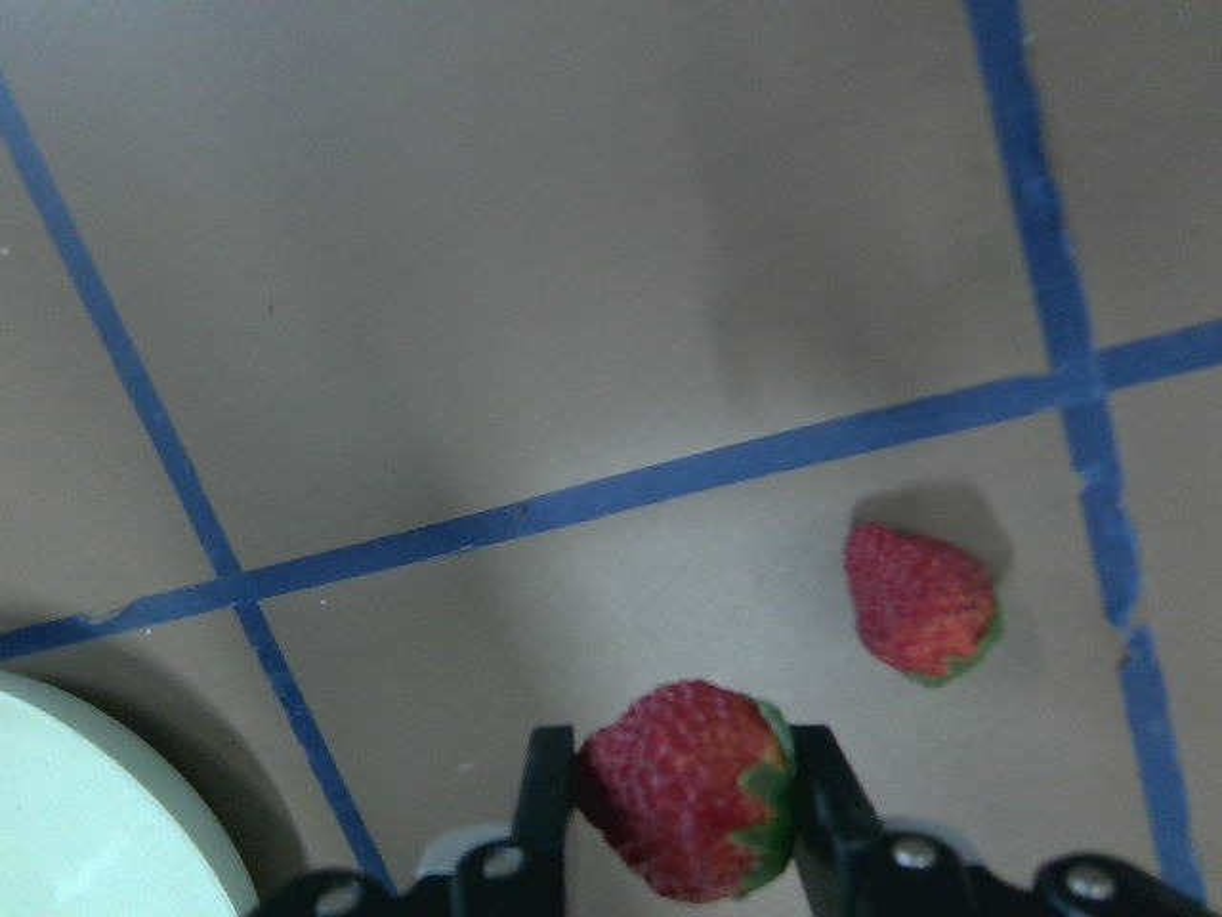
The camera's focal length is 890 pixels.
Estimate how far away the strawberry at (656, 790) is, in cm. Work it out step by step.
Real size: about 3.3 cm
Opposite edges: (577, 790), (789, 790)
Size in the image = 789 - 577 = 212 px
Depth = focal length * real size / size in the image = 890 * 3.3 / 212 = 13.9 cm
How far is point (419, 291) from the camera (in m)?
0.224
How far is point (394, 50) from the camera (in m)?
0.206
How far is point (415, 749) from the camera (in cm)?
27.3
